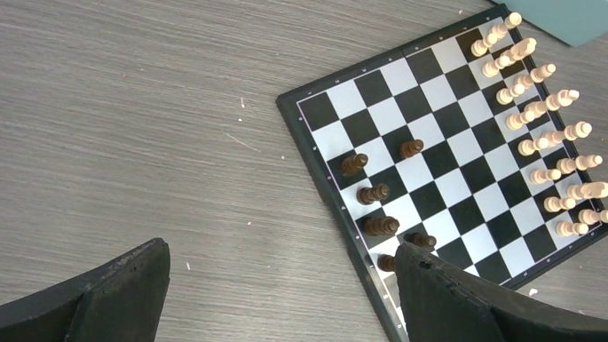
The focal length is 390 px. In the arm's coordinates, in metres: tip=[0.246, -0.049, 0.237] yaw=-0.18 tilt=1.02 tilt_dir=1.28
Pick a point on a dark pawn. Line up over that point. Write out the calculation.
Dark pawn: at (354, 163)
Spot straight below the gripper: (241, 254)
Error right in the picture: about 0.093 m
Error up in the picture: about 0.079 m
Picture right, in the arm's axes = (cos(yaw), sin(yaw)) = (cos(-0.18), sin(-0.18)) = (0.984, -0.179)
Picture up, in the arm's axes = (-sin(yaw), cos(yaw)) = (0.179, 0.984)
Move = error right * picture right + error up * picture up = 0.093 * (0.984, -0.179) + 0.079 * (0.179, 0.984) = (0.106, 0.061) m
Target = tip + move = (0.246, -0.049) + (0.106, 0.061) = (0.352, 0.012) m
Distance to move = sqrt(0.106^2 + 0.061^2) = 0.122 m
Lined up to begin with (within 0.02 m)? 0.122 >= 0.02, so no
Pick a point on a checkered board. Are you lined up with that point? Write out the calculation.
Checkered board: at (416, 93)
Spot straight below the gripper: (241, 254)
Error right in the picture: about 0.174 m
Error up in the picture: about 0.162 m
Picture right, in the arm's axes = (cos(yaw), sin(yaw)) = (cos(-0.18), sin(-0.18)) = (0.984, -0.179)
Picture up, in the arm's axes = (-sin(yaw), cos(yaw)) = (0.179, 0.984)
Move = error right * picture right + error up * picture up = 0.174 * (0.984, -0.179) + 0.162 * (0.179, 0.984) = (0.200, 0.128) m
Target = tip + move = (0.246, -0.049) + (0.200, 0.128) = (0.446, 0.079) m
Distance to move = sqrt(0.200^2 + 0.128^2) = 0.237 m
Lined up (within 0.02 m)? 0.237 >= 0.02, so no
